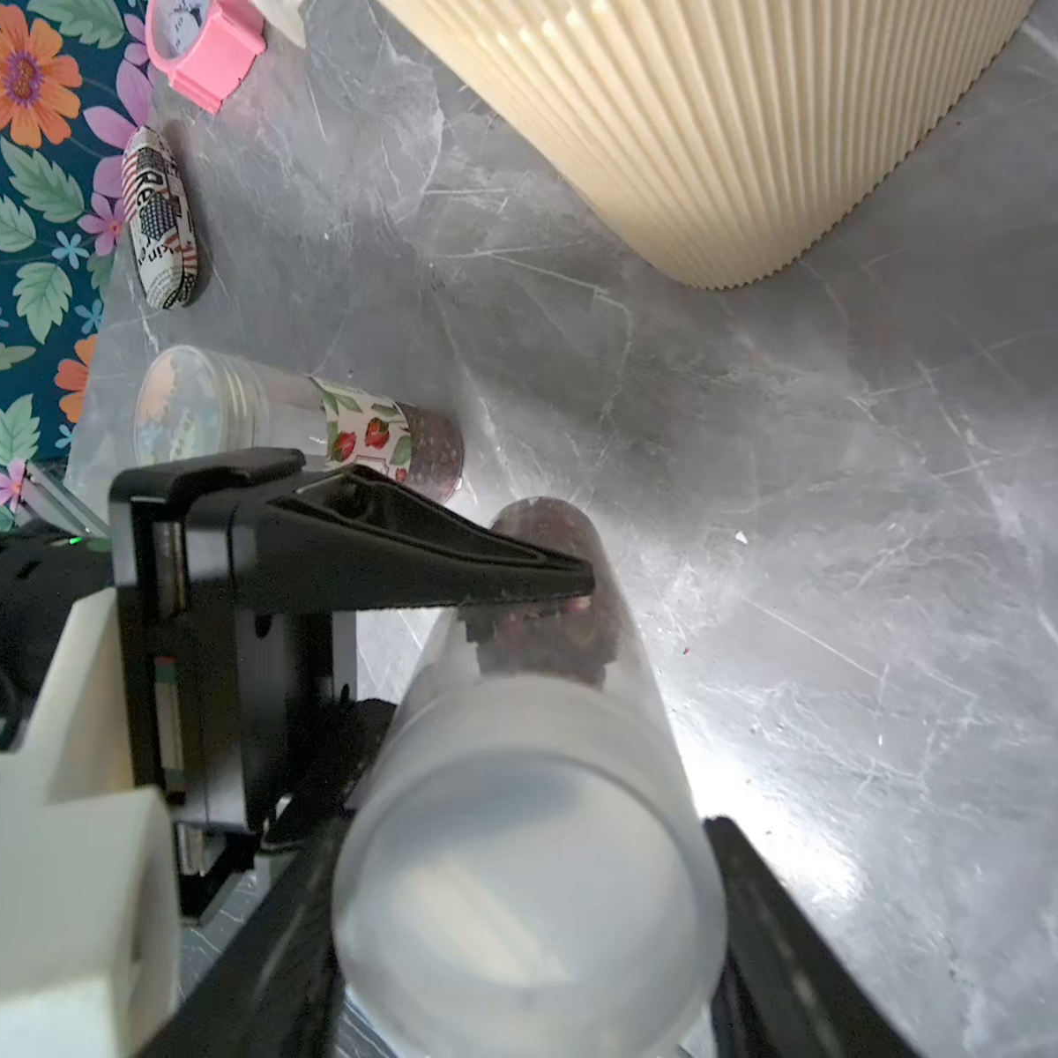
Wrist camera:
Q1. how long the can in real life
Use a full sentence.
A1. Lengthwise, the can comes in at around 15.7 centimetres.

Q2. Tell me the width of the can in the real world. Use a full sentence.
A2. A gripper closing on the can needs an opening of about 5.8 centimetres.

